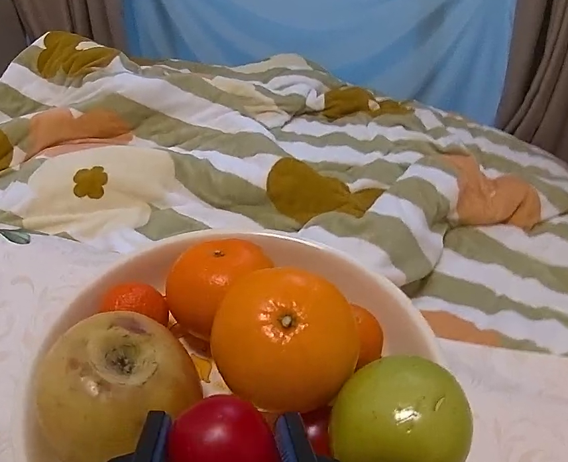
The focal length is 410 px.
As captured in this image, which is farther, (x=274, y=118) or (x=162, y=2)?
(x=162, y=2)

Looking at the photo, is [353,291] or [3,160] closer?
[353,291]

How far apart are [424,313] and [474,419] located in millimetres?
278

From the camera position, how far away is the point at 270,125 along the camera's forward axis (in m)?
0.900

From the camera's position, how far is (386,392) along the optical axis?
0.401ft

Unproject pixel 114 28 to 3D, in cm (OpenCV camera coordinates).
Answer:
(-55.1, -75.7, 123.9)

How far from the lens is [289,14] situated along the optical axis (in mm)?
1255

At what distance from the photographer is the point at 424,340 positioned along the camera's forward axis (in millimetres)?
186

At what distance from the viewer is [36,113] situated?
0.772m

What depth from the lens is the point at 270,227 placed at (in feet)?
1.975

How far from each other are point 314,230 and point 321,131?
0.440m

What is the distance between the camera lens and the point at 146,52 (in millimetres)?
1432

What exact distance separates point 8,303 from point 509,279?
63.9cm

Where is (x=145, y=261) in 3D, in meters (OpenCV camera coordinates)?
(-0.078, 0.016, 0.220)

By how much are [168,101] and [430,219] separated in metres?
0.559

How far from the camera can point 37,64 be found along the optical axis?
88.5cm

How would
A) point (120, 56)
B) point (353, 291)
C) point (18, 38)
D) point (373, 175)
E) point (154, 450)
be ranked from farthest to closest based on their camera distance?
1. point (18, 38)
2. point (120, 56)
3. point (373, 175)
4. point (353, 291)
5. point (154, 450)

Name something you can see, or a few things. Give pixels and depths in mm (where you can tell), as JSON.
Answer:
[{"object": "small mandarin", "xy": [134, 301]}, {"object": "cream bowl", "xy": [419, 321], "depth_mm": 193}, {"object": "red fruit", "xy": [224, 454], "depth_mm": 88}, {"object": "green apple", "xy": [403, 427], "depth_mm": 114}, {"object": "yellow-brown apple", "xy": [114, 400], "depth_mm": 120}, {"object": "striped floral quilt", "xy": [221, 154], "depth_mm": 713}]
